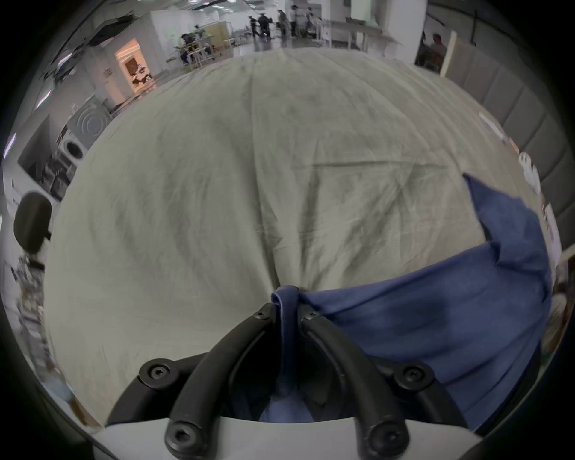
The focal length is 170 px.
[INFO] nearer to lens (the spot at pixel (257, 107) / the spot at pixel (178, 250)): spot at pixel (178, 250)
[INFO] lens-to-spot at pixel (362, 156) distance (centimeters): 14.8
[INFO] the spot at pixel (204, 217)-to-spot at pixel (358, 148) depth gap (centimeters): 2.0
